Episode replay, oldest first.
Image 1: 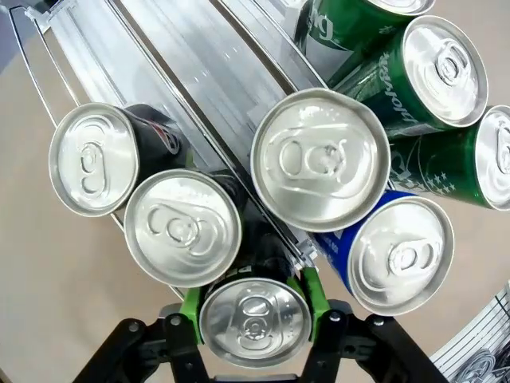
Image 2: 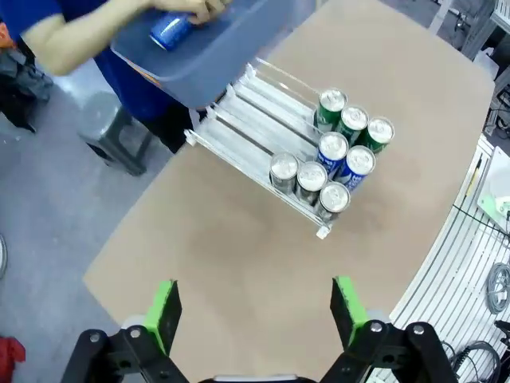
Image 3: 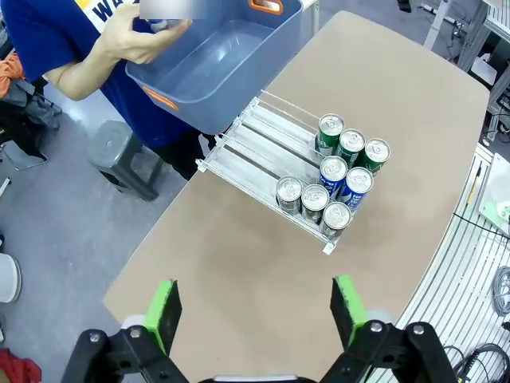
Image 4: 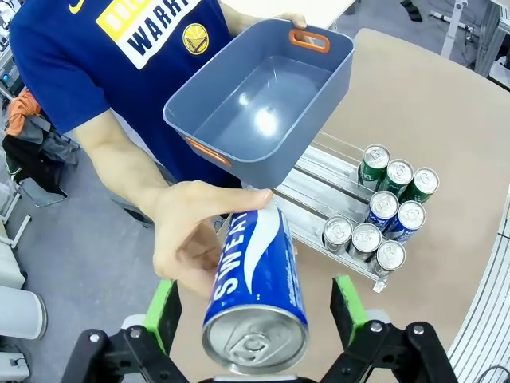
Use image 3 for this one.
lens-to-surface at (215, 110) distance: 15 inches
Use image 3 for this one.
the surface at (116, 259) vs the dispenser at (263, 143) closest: the dispenser at (263, 143)
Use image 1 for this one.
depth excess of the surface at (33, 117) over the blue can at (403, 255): 5 inches
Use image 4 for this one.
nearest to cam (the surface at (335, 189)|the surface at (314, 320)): the surface at (314, 320)
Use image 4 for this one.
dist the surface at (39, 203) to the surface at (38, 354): 50 inches
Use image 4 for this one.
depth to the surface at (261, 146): 17 inches
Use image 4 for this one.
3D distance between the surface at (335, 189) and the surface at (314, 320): 12 inches
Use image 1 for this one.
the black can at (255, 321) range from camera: 5 inches
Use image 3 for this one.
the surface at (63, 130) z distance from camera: 78 inches
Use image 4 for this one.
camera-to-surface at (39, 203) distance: 78 inches
